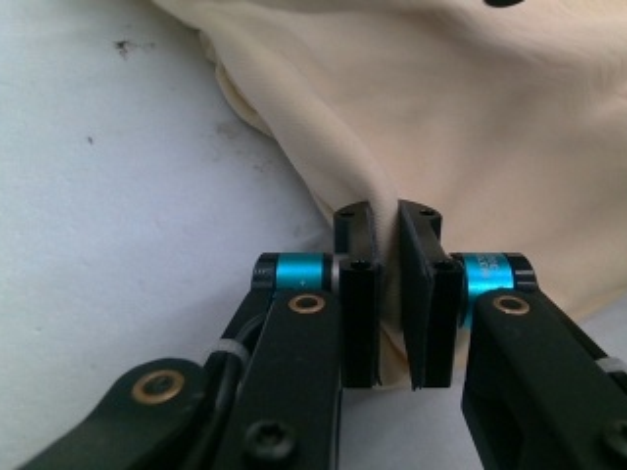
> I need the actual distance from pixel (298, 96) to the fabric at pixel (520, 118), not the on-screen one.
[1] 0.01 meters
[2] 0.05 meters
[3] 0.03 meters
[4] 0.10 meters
[4] 0.10 meters
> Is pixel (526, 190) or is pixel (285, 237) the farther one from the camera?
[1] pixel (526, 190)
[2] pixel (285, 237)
[1] pixel (526, 190)
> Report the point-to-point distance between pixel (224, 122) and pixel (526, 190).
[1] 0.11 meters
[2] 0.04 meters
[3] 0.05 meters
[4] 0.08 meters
[1] 0.11 meters
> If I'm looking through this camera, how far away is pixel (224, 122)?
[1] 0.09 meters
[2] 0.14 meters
[2] 0.14 meters
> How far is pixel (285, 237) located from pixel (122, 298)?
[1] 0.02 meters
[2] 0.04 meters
[2] 0.04 meters
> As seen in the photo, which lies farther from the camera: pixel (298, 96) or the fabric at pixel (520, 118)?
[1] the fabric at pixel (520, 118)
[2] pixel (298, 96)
[1] the fabric at pixel (520, 118)
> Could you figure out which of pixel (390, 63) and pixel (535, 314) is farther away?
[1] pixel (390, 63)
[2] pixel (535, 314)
[1] pixel (390, 63)
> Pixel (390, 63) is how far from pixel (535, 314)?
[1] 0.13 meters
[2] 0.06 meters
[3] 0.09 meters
[1] 0.13 meters
